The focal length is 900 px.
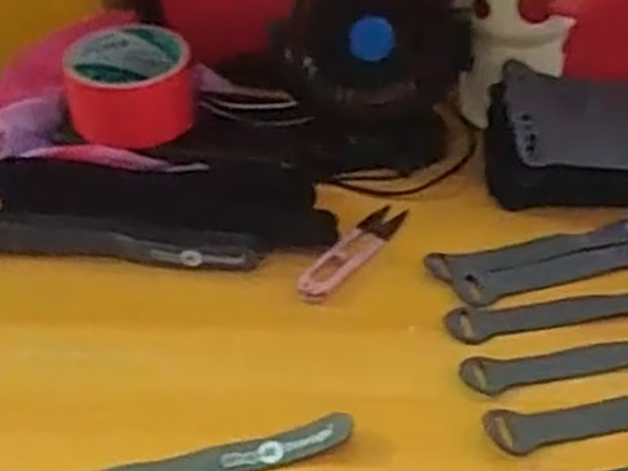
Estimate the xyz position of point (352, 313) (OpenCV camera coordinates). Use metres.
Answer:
(0.022, 0.045, 0.519)

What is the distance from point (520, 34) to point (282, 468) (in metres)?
0.33

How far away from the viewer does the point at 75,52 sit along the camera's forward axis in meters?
0.66

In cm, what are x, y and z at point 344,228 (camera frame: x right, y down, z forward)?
(1.9, -0.5, 57.1)

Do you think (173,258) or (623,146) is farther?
(623,146)

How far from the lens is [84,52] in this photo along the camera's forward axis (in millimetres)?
657

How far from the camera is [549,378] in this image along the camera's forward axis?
1.563ft

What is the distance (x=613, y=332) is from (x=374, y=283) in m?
0.14

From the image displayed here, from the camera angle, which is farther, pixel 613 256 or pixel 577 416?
pixel 613 256

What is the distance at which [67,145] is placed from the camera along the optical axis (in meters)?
0.65

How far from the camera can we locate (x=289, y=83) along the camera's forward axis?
2.062 ft

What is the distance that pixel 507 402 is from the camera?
460 mm

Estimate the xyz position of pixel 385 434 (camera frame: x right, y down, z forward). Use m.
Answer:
(0.036, 0.100, 0.448)

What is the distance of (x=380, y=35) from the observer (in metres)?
0.57

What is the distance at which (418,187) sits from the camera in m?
0.61

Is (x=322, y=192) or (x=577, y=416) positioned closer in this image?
(x=577, y=416)

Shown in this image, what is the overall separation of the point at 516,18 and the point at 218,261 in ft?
0.82

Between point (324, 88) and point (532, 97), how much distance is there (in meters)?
0.16

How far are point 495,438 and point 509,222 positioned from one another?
179 millimetres

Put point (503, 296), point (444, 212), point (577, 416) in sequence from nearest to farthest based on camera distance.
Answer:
point (577, 416) → point (503, 296) → point (444, 212)

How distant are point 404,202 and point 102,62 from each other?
245 millimetres

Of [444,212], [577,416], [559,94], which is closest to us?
[577,416]

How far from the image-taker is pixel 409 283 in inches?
21.04
